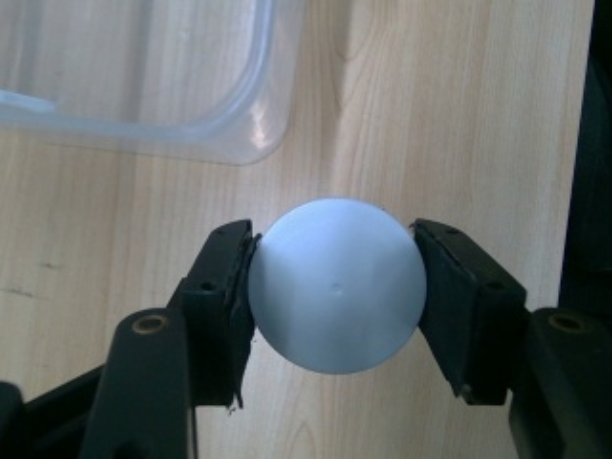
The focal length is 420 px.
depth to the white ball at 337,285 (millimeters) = 87
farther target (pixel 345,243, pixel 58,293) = pixel 58,293
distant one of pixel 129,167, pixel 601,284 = pixel 601,284
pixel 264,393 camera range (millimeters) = 243
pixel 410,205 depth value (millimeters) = 235
